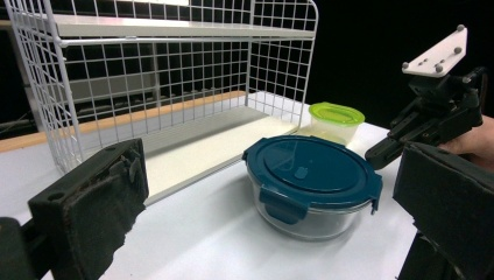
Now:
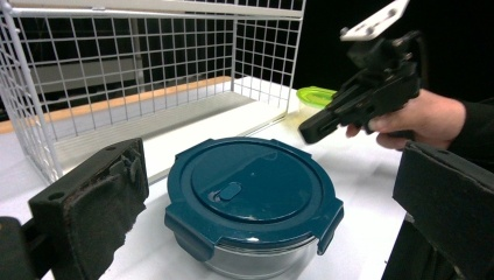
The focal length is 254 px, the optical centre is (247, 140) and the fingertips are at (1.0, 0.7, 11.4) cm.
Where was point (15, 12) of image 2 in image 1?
[64, 43]
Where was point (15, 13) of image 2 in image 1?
[64, 44]
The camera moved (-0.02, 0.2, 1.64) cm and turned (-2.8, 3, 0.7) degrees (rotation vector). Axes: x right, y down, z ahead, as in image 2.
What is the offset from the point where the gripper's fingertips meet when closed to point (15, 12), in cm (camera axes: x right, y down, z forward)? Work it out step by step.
Match in image 1: (64, 43)
Lens distortion: small, but the point shifts too little to triangulate reliably
Depth ≈ 16.5 cm
Right of the camera = (x - centre x) · depth / focal length = (15 - 247) · 16.5 / 254 = -15.1 cm
Down from the camera = (y - centre y) · depth / focal length = (12 - 140) · 16.5 / 254 = -8.3 cm
From the fingertips = (right, down, depth) - fingertips = (-15.1, -8.3, 16.5) - (1.0, 0.7, 11.4) = (-16.1, -9.0, 5.1) cm
Between the fingers? no
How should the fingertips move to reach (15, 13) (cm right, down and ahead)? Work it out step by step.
Match in image 1: (64, 44)
Lens distortion: small, but the point shifts too little to triangulate reliably
Depth ≈ 16.5 cm
Right of the camera = (x - centre x) · depth / focal length = (15 - 247) · 16.5 / 254 = -15.1 cm
Down from the camera = (y - centre y) · depth / focal length = (13 - 140) · 16.5 / 254 = -8.2 cm
From the fingertips = (right, down, depth) - fingertips = (-15.1, -8.2, 16.5) - (1.0, 0.7, 11.4) = (-16.1, -8.9, 5.1) cm
Between the fingers? no
